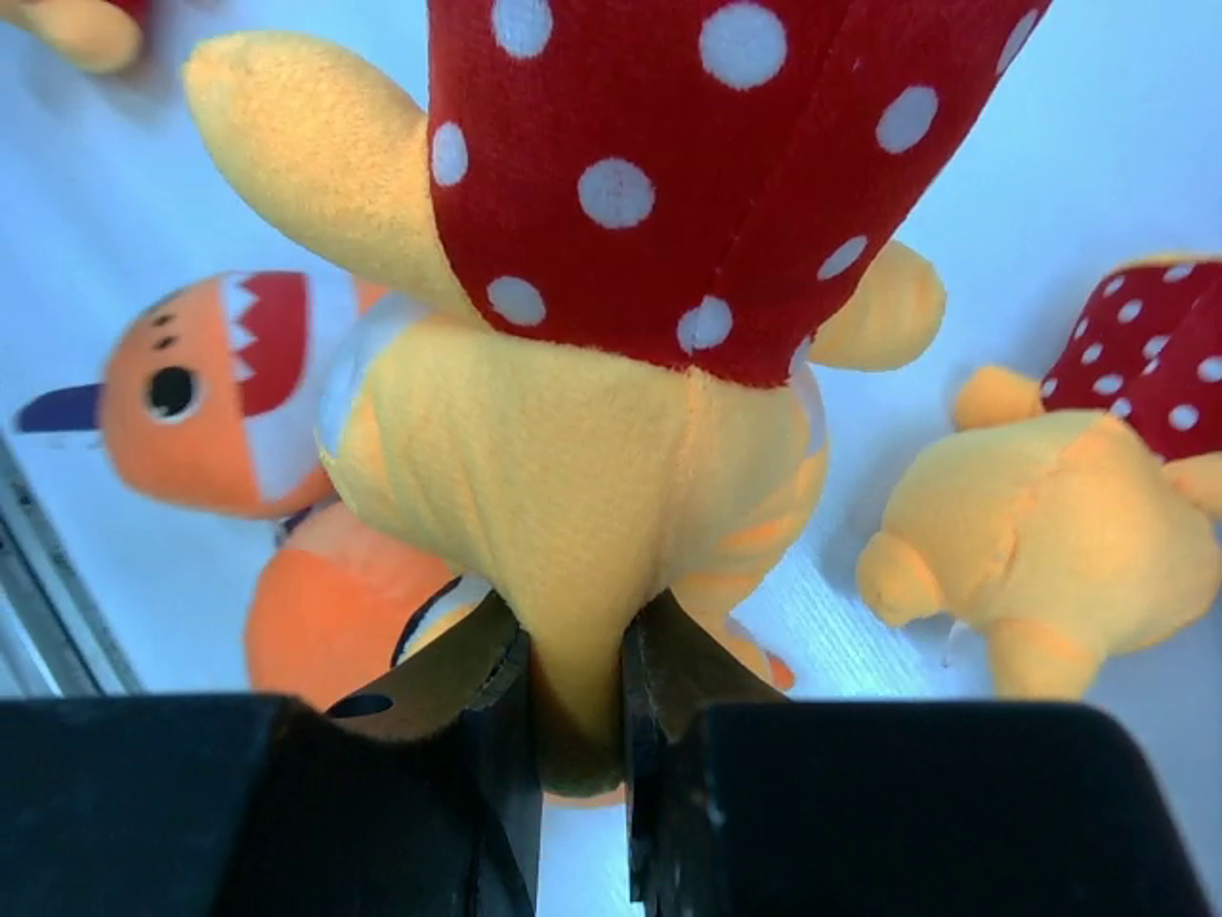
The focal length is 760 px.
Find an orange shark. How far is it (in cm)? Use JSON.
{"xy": [201, 409], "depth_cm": 29.2}
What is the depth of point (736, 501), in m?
0.11
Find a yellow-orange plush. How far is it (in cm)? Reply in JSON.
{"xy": [1054, 524], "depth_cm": 26.6}
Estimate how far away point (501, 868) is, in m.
0.07
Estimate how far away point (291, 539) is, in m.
0.30
